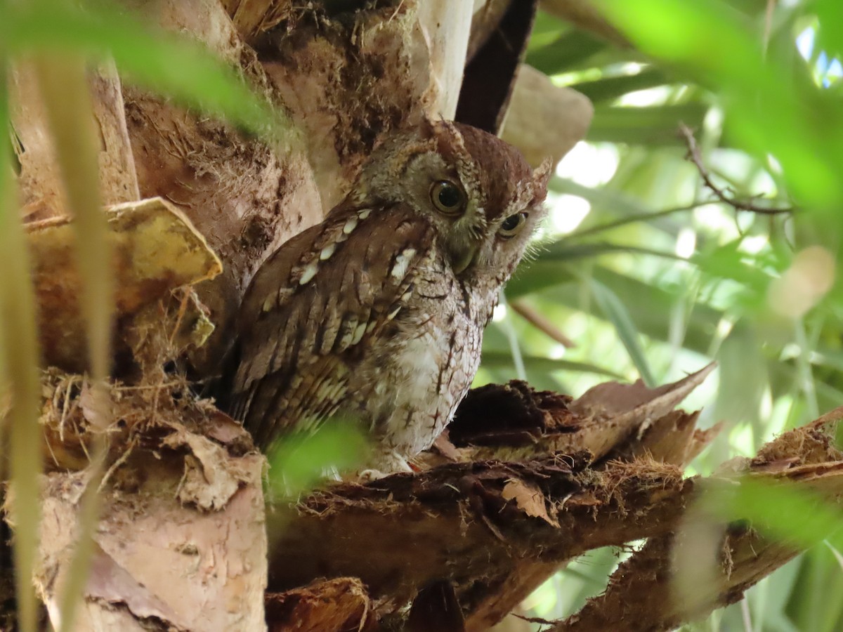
the eastern screech-owl physical width: 3.9 inches
depth of the eastern screech-owl: 21.3 inches
